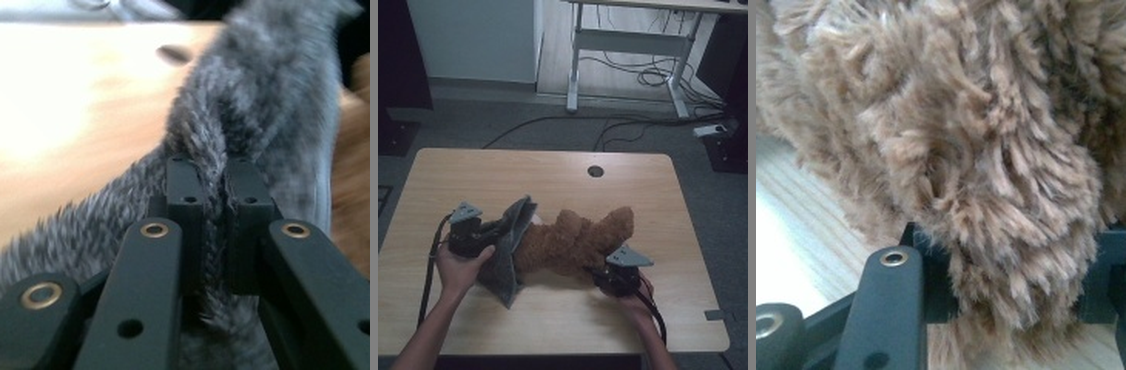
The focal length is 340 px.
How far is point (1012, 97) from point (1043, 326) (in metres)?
0.054

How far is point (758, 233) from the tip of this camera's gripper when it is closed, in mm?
120

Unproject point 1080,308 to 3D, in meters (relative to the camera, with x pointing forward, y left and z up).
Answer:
(0.079, -0.034, -0.030)

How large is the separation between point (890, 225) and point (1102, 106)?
64 mm

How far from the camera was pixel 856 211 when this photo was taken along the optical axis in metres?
0.108

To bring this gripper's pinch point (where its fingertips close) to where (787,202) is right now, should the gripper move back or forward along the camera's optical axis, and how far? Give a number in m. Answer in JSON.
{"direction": "forward", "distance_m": 0.067}

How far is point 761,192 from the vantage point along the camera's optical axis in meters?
0.185

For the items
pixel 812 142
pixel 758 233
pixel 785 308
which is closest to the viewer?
pixel 785 308

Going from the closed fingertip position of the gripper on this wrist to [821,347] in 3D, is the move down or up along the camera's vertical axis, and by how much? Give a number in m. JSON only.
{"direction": "down", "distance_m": 0.025}

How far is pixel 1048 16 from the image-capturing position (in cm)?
6.5

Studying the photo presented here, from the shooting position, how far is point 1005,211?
7.2cm

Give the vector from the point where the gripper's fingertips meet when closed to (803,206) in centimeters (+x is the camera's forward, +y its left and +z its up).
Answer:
(6.4, 8.9, -0.4)

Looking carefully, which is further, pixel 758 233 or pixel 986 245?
pixel 758 233

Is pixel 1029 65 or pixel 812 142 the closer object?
pixel 1029 65

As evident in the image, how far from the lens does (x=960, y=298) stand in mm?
79

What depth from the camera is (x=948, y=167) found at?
0.253 feet

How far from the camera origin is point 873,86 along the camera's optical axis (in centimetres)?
8.0

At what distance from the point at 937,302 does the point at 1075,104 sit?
56 millimetres

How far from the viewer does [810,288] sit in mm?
143

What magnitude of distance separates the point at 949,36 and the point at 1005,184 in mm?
33

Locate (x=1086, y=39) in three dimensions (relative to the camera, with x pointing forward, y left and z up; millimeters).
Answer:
(64, -29, 29)

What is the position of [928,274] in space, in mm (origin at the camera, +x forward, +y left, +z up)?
(79, 3, -21)

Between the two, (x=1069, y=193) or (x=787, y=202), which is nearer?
(x=1069, y=193)

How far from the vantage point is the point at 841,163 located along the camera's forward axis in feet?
0.338

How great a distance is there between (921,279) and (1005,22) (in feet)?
0.179

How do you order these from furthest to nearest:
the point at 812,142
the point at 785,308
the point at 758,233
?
the point at 758,233 → the point at 812,142 → the point at 785,308

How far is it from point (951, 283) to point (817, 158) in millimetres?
60
